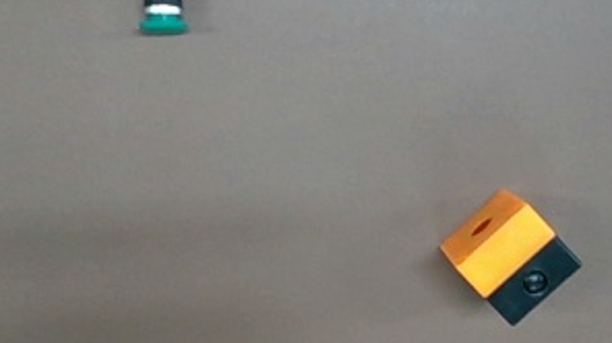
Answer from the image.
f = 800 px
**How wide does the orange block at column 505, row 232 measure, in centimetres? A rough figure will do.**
7cm.

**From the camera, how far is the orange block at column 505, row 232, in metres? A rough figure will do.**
0.59m.

